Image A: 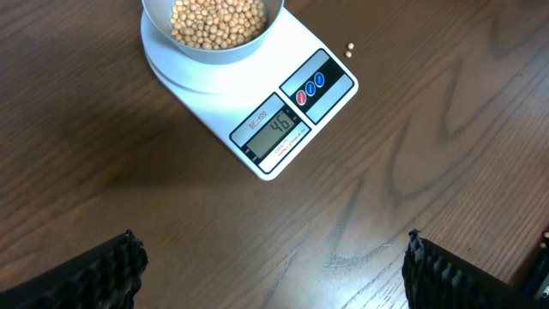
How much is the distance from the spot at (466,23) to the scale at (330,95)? 21.9 centimetres or so.
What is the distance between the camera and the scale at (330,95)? 29.8 centimetres or so.
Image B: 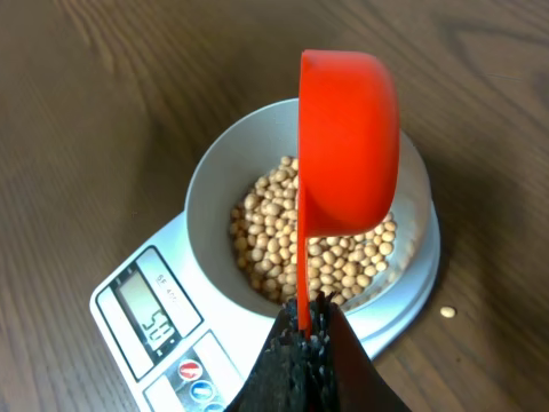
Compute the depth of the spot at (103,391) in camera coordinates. It's about 24.7 centimetres away.
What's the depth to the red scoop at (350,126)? It's roughly 9.6 centimetres from the lens.
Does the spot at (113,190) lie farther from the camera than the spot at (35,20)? No.
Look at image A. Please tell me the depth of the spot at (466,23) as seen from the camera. It's 35.2 centimetres away.
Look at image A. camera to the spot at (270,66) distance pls Estimated at 28.8 centimetres.
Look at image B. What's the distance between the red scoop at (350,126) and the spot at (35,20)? I'd say 50.2 centimetres.
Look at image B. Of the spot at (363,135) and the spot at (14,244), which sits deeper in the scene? It would be the spot at (14,244).
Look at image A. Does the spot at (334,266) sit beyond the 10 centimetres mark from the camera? Yes.
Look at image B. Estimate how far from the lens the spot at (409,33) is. I'd say 31.7 centimetres.
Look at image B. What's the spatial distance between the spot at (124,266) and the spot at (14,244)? Close to 12.1 centimetres.
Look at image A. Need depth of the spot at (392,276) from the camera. The depth is 28.6 centimetres.
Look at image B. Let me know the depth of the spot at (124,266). Estimated at 26.2 centimetres.
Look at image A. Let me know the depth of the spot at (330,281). 27.9 centimetres, roughly.
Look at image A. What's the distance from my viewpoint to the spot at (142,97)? Approximately 29.5 centimetres.
